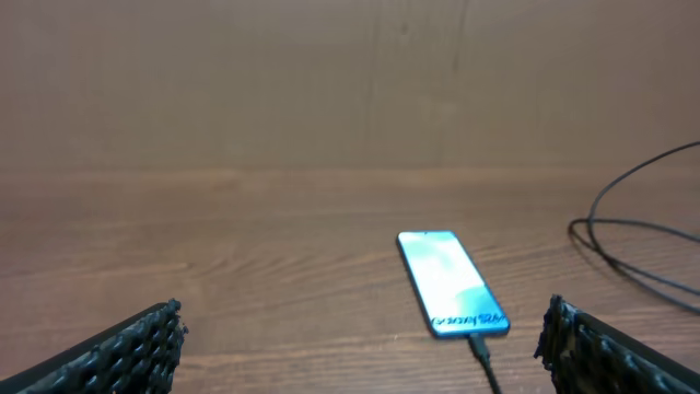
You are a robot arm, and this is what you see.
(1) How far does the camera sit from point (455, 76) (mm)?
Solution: Looks like 606 millimetres.
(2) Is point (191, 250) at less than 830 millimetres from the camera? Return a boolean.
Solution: true
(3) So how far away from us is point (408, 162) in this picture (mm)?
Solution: The camera is 665 millimetres from point (408, 162).
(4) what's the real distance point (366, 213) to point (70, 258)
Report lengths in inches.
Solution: It comes to 13.8 inches.
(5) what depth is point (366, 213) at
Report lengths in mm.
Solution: Looks like 502 millimetres.
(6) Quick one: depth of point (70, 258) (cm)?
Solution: 38.0 centimetres.
